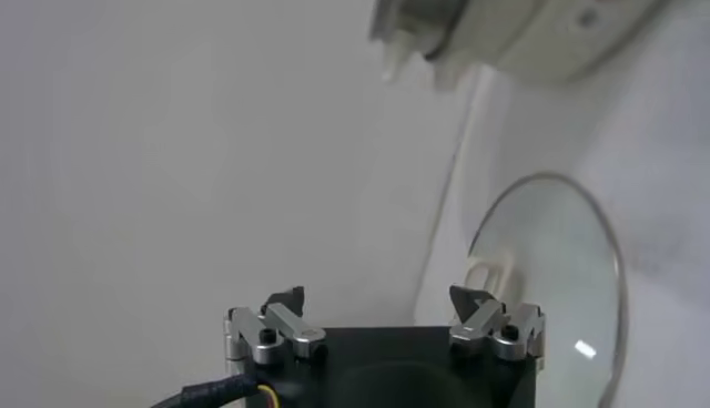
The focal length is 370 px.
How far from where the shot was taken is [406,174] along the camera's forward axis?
71.0 centimetres

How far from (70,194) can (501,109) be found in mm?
779

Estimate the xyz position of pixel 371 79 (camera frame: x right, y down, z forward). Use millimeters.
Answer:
(23, -238, 676)

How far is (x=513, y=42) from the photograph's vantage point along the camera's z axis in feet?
1.089

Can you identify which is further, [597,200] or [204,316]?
[204,316]

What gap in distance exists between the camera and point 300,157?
695 millimetres

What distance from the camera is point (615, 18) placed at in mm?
284

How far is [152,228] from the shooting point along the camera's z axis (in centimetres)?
70.5

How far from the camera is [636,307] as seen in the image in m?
0.252

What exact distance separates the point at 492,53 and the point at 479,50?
0.015 meters

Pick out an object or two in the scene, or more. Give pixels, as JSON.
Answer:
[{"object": "glass lid", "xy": [555, 288]}]

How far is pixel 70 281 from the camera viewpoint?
28.04 inches

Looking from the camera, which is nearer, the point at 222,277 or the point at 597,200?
the point at 597,200

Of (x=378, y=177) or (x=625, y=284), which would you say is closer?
(x=625, y=284)

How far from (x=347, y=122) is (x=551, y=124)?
37.6 cm

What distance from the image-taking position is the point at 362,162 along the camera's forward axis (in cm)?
70.2

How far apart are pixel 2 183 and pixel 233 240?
0.427 metres

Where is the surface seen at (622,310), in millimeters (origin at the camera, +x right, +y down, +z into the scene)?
(191, 75, 260)
